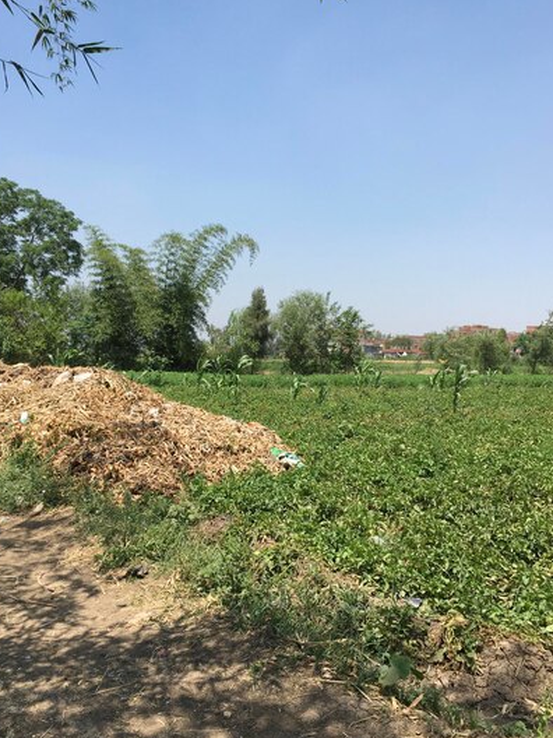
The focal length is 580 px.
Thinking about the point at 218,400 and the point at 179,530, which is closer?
the point at 179,530

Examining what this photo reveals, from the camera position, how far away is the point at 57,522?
516 cm

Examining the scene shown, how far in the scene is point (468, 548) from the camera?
12.6 feet

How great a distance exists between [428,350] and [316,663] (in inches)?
2208

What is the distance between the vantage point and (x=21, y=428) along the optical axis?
6.94 metres

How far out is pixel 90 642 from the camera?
310 centimetres

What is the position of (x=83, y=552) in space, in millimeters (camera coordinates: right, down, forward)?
(-1488, 1414, 4429)

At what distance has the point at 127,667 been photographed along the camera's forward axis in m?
2.81

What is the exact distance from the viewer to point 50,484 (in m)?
5.65

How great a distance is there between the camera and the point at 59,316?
24389 millimetres

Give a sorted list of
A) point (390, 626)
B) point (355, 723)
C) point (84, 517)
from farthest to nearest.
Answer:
point (84, 517) > point (390, 626) > point (355, 723)

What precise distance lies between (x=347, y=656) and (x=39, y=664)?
60.2 inches

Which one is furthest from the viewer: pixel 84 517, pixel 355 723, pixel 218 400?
pixel 218 400

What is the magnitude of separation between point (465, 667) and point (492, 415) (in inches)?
358

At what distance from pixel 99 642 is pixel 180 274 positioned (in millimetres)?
23686

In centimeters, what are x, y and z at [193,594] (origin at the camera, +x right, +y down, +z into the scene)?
(-52, 141, 358)

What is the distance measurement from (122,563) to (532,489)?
372cm

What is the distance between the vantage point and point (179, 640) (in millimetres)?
3069

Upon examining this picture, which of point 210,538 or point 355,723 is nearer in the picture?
point 355,723

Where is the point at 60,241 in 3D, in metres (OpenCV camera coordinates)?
(-15.29, -9.04, 41.54)

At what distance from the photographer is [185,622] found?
3.27 meters

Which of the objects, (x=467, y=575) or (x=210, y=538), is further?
(x=210, y=538)

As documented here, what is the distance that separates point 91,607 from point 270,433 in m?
4.49
